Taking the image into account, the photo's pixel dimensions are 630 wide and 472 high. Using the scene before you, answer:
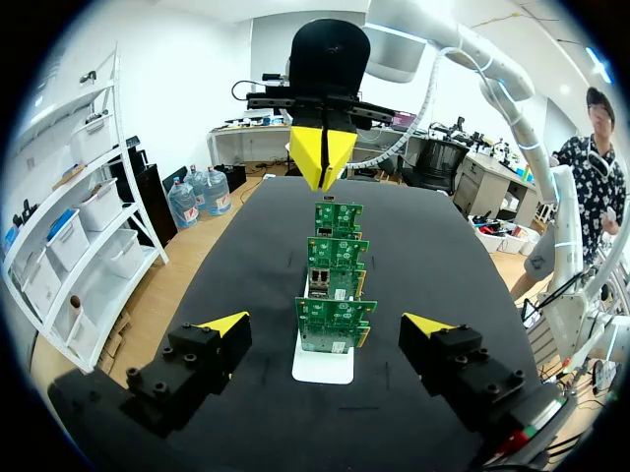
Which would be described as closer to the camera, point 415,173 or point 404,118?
point 415,173

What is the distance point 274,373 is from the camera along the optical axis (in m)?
0.23

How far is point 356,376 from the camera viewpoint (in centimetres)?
23.2

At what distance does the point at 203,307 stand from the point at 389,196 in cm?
59.8

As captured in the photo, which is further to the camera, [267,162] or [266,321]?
[267,162]

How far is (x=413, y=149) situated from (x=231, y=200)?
241.4cm

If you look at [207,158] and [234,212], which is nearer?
[234,212]

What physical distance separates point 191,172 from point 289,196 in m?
1.84

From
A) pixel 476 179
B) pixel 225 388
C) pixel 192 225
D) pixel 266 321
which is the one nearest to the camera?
pixel 225 388

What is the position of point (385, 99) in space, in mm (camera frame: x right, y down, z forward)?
(855, -1981, 2336)

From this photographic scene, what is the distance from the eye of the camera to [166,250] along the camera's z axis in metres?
1.43

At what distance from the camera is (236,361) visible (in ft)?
0.27

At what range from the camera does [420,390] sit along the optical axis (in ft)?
0.68

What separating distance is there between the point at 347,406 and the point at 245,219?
46.7cm

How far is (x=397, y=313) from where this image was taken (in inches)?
12.31

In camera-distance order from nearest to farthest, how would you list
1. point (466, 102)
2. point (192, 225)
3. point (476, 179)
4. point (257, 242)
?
point (257, 242) → point (476, 179) → point (192, 225) → point (466, 102)

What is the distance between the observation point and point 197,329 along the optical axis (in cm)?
6.5

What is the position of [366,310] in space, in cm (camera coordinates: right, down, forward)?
(3.5, 5.8, 16.4)

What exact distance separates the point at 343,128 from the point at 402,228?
1.371ft

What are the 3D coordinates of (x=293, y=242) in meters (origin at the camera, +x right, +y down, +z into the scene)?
(-0.066, 0.004, 0.444)

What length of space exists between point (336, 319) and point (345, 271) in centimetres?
7.6

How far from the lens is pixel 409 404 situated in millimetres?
192

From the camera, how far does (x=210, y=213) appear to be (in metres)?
1.89
